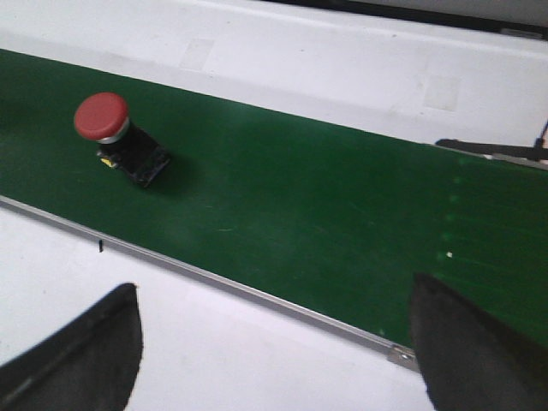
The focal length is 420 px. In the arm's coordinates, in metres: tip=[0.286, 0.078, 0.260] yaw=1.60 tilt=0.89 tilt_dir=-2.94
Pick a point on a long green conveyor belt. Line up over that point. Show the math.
Long green conveyor belt: pixel (320, 214)
Spot straight below the gripper: (348, 388)
Offset right in the image ≈ -0.002 m
Offset up in the image ≈ 0.110 m
Image right, in the arm's axes = (cos(yaw), sin(yaw)) = (cos(1.60), sin(1.60)) = (-0.029, 1.000)
Image up, in the arm's axes = (-sin(yaw), cos(yaw)) = (-1.000, -0.029)
Move = offset right × image right + offset up × image up = -0.002 × (-0.029, 1.000) + 0.110 × (-1.000, -0.029) = (-0.110, -0.005) m
Target = tip + move = (0.286, 0.078) + (-0.110, -0.005) = (0.176, 0.073) m
Length of the move = √((-0.110)² + (-0.005)²) = 0.110 m
Lined up already (within 0.02 m)? 0.110 ≥ 0.02, so no
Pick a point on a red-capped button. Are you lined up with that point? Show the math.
Red-capped button: pixel (101, 115)
Spot straight below the gripper: (348, 388)
Offset right in the image ≈ -0.137 m
Offset up in the image ≈ 0.165 m
Image right, in the arm's axes = (cos(yaw), sin(yaw)) = (cos(1.60), sin(1.60)) = (-0.029, 1.000)
Image up, in the arm's axes = (-sin(yaw), cos(yaw)) = (-1.000, -0.029)
Move = offset right × image right + offset up × image up = -0.137 × (-0.029, 1.000) + 0.165 × (-1.000, -0.029) = (-0.161, -0.142) m
Target = tip + move = (0.286, 0.078) + (-0.161, -0.142) = (0.125, -0.064) m
Length of the move = √((-0.161)² + (-0.142)²) = 0.215 m
Lined up (within 0.02 m)? 0.215 ≥ 0.02, so no
